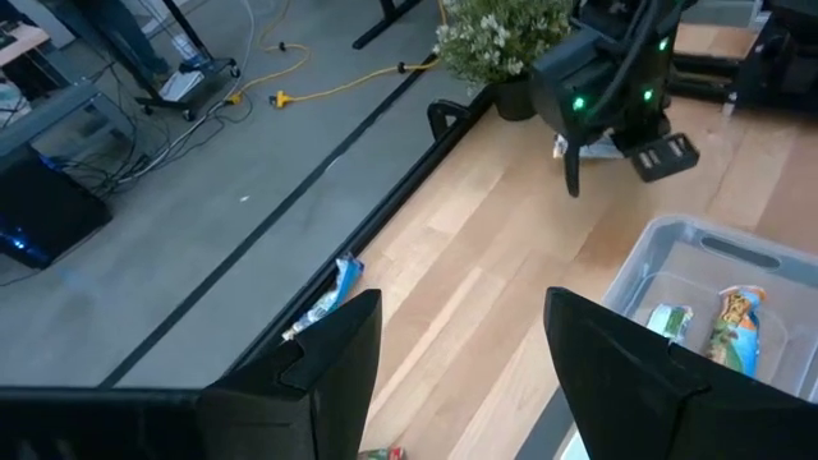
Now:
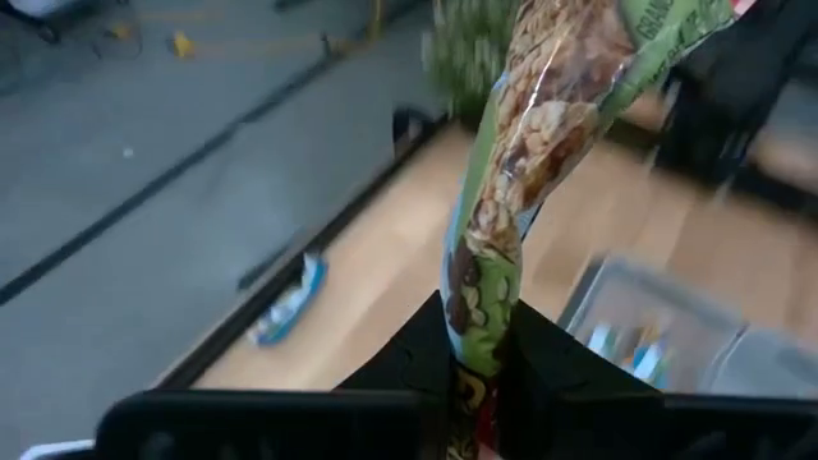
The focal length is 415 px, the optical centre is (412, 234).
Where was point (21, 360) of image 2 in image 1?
[174, 381]
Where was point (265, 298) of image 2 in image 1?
[302, 300]
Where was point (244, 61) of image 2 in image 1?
[333, 102]
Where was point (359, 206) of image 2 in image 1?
[394, 205]
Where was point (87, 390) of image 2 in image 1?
hidden
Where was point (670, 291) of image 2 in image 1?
[765, 253]
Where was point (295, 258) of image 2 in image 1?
[330, 261]
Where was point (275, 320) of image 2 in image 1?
[309, 320]
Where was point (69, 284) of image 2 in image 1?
[205, 315]
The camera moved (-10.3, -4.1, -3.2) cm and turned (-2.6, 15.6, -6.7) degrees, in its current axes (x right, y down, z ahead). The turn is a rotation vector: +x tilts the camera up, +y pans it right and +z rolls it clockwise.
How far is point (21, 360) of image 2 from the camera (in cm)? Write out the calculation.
In image 1: (174, 381)
Lens distortion: small
Corrected for the turn = (174, 381) rotated by (2.6, -15.6, 6.7) degrees = (-23, 350)
Disparity in x = -23 − 21 = -44 px
Pixels from centre = -23 − 412 = -435 px
Depth = (focal length × move right − pixels from centre × move ahead) / disparity = (415 × (-10.3) − (-435) × (-3.2)) / (-44) = (-4274.5 − 1392) / (-44) = -5666.5 / (-44) = 128.8 cm
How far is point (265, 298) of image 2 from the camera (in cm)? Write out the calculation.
In image 1: (302, 300)
Lens distortion: small
Corrected for the turn = (302, 300) rotated by (2.6, -15.6, 6.7) degrees = (162, 266)
Disparity in x = 162 − 265 = -103 px
Pixels from centre = 162 − 412 = -250 px
Depth = (focal length × move right − pixels from centre × move ahead) / disparity = (415 × (-10.3) − (-250) × (-3.2)) / (-103) = (-4274.5 − 800) / (-103) = -5074.5 / (-103) = 49.3 cm
